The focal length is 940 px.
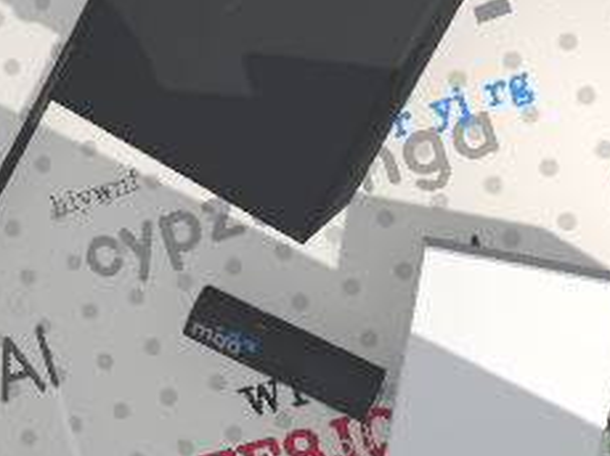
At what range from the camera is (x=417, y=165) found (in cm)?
23.7

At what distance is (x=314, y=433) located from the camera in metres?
0.248

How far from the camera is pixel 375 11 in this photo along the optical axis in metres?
0.147

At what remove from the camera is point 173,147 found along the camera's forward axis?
0.154m

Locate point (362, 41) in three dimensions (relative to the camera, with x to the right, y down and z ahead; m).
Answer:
(0.009, -0.030, 0.148)

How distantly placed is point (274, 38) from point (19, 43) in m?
0.124

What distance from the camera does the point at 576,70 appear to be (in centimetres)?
23.0

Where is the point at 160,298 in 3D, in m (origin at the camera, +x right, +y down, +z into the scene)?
(-0.038, 0.019, 0.250)

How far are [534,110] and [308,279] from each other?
7.1 cm

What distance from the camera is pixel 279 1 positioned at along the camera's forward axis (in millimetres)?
149

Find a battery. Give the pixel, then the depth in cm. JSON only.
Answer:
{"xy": [285, 353], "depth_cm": 23.2}

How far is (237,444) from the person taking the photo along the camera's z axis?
0.823ft

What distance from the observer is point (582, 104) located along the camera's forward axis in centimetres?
23.0
